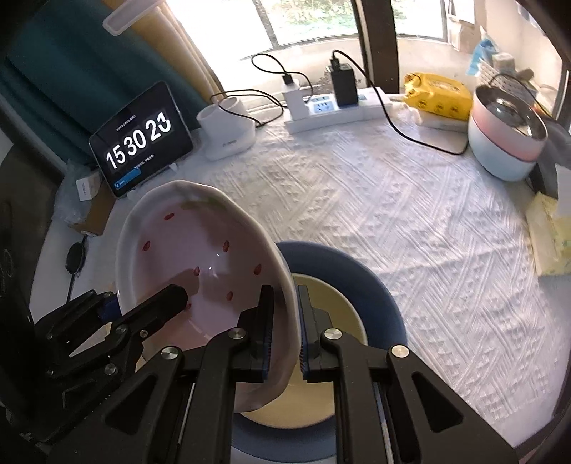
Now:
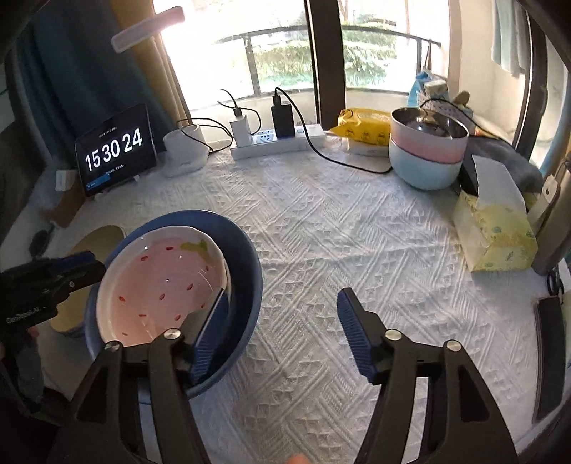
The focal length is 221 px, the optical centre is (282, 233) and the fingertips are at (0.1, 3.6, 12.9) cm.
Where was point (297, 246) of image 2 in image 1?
[395, 250]
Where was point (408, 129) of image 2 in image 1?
[493, 117]
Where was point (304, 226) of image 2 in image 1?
[398, 225]
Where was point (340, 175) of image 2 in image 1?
[420, 156]
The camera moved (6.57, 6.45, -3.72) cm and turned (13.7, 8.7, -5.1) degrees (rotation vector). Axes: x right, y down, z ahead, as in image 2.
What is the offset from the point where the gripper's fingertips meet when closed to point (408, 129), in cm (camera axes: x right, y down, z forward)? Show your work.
Match in image 1: (493, 117)
Lens distortion: too large to triangulate
Depth ≈ 21.7 cm
Right of the camera ≈ 15.5 cm
Down from the camera ≈ -12.7 cm
From the fingertips = (right, down, depth) - fingertips = (15.5, -12.7, 21.7) - (0.1, 3.6, 12.9) = (15.4, -16.3, 8.8) cm
Is that point where the fingertips would close? no
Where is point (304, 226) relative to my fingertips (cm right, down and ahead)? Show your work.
Match in image 1: (398, 225)
Lens distortion: large, but it mostly cancels out here
With the camera's turn undone = (398, 225) rotated by (-13.7, -8.7, 5.1) degrees = (358, 286)
Shift in y = 286 - 226 = 60 px
Pixels from centre = 286 - 233 = 53 px
Depth = (focal length · move down - pixels from centre · move ahead) / shift = (221 · 6.45 - 53 · (-3.72)) / 60 = (1425.45 - (-197.16)) / 60 = 1622.61 / 60 = 27.0 cm
Right of the camera = (x - centre x) · depth / focal length = (304 - 282) · 27.0 / 221 = 2.7 cm
Down from the camera = (y - centre y) · depth / focal length = (226 - 233) · 27.0 / 221 = -0.9 cm
From the fingertips = (right, down, depth) - fingertips = (2.7, -0.9, 27.0) - (0.1, 3.6, 12.9) = (2.6, -4.5, 14.1) cm
Is that point where the fingertips would close? no
